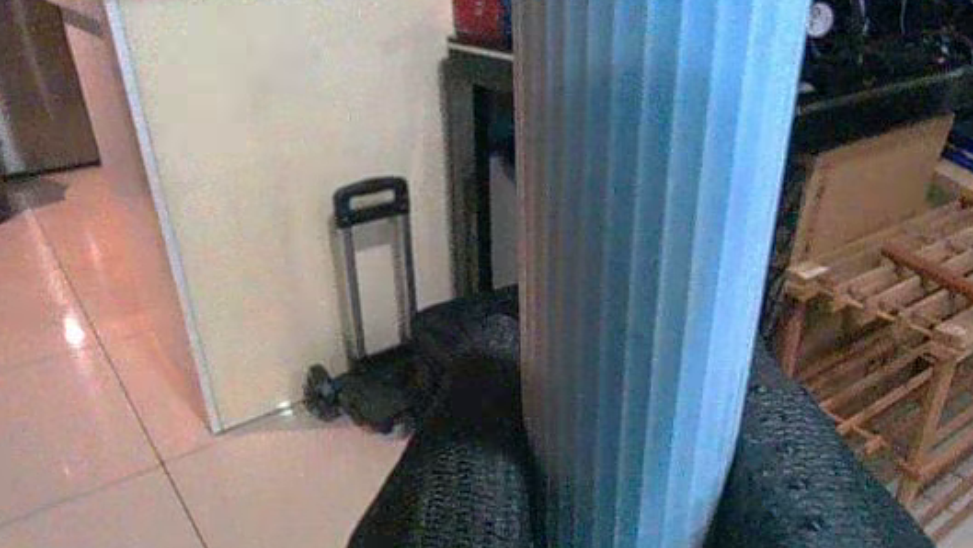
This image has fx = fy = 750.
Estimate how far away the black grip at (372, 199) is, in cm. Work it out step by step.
Actual span ≈ 14.1 cm
Edge pixels: (333, 209), (406, 192)
Apparent span = sqrt((406 - 333)^2 + (209 - 192)^2) = 75 px
Distance = focal length * actual span / apparent span = 750 * 14.1 / 75 = 141.0 cm
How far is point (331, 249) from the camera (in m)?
1.380
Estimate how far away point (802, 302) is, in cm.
100.8
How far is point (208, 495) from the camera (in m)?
1.232
